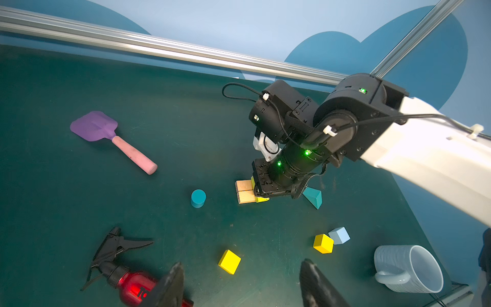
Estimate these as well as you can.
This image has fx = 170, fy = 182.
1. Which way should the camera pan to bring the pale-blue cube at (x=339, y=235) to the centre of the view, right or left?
right
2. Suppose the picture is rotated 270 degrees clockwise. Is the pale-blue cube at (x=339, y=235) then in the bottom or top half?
top
